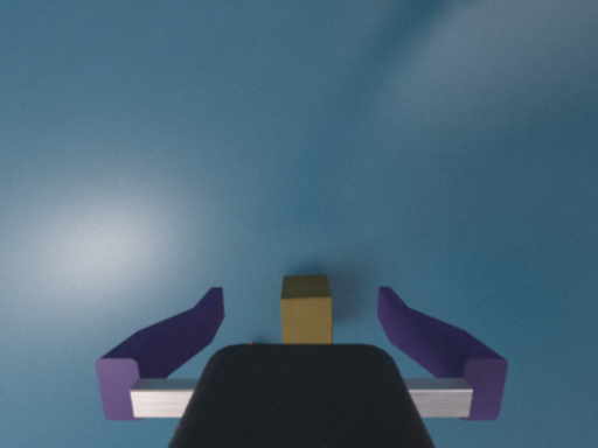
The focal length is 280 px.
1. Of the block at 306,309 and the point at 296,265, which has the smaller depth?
The block at 306,309
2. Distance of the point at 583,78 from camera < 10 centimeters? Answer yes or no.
No
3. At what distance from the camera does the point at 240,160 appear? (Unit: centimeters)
Around 25.3 centimeters
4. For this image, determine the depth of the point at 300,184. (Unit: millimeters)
Around 257 millimeters
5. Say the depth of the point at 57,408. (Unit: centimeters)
Around 30.7 centimeters
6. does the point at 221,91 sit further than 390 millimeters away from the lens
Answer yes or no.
No
